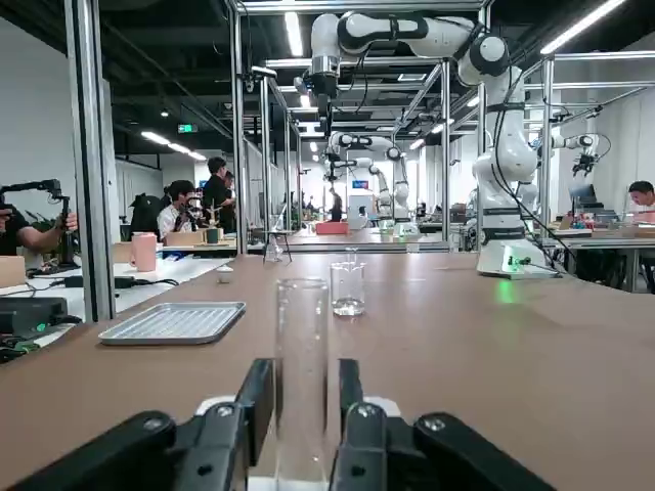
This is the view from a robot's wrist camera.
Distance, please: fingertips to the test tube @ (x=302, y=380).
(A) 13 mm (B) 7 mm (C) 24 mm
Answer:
C
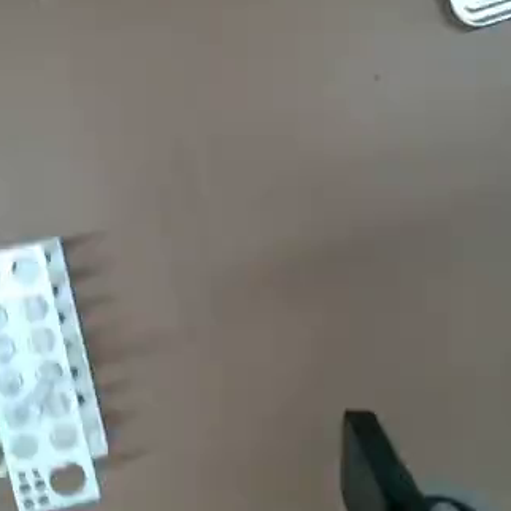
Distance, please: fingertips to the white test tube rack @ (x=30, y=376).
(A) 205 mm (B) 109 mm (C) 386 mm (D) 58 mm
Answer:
C
